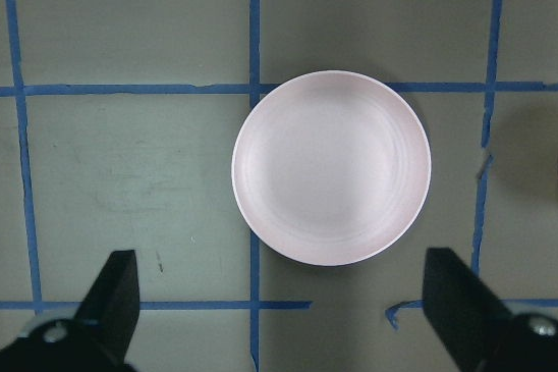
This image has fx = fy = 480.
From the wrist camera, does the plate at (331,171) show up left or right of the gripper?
Right.
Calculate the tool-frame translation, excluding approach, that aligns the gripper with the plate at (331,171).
7.0 cm right, 5.8 cm down.
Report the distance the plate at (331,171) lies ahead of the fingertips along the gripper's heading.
33.3 cm.
